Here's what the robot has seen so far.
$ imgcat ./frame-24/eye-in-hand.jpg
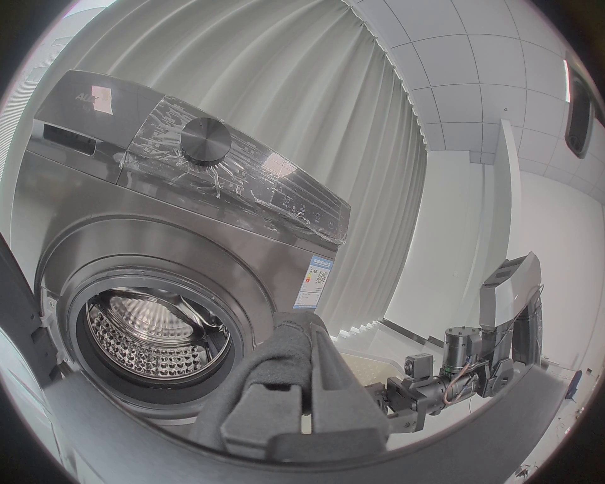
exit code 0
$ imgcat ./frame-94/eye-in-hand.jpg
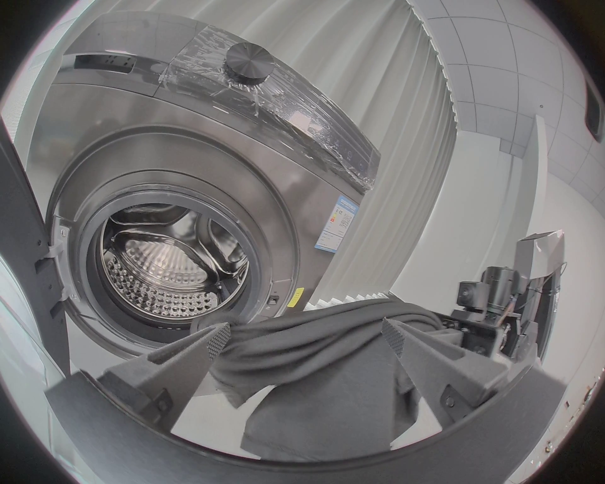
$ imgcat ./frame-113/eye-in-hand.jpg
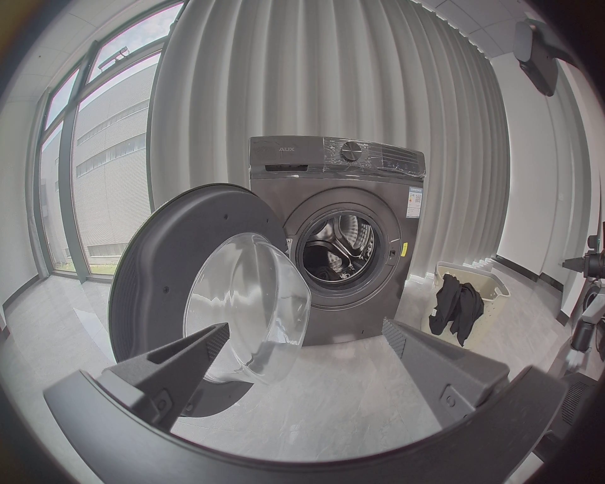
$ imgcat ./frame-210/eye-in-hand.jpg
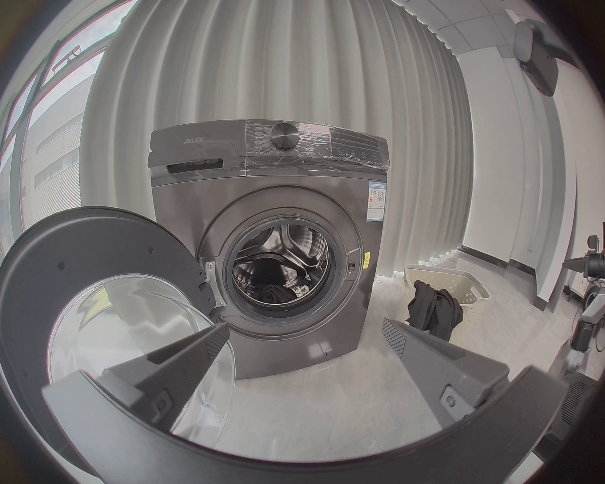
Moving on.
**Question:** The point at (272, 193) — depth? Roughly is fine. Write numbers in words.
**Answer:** thirty-five centimetres

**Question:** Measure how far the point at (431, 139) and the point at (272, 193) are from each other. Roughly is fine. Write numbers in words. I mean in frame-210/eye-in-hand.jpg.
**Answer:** one hundred forty-eight centimetres

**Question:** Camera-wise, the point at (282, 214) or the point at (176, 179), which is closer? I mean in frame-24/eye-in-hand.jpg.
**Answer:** the point at (176, 179)

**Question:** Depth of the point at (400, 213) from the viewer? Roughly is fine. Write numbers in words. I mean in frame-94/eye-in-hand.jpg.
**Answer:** one hundred thirty-five centimetres

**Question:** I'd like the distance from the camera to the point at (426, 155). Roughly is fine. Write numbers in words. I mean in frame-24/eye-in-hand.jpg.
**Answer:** two hundred eleven centimetres

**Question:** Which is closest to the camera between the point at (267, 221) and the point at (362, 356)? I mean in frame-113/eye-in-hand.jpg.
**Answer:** the point at (267, 221)

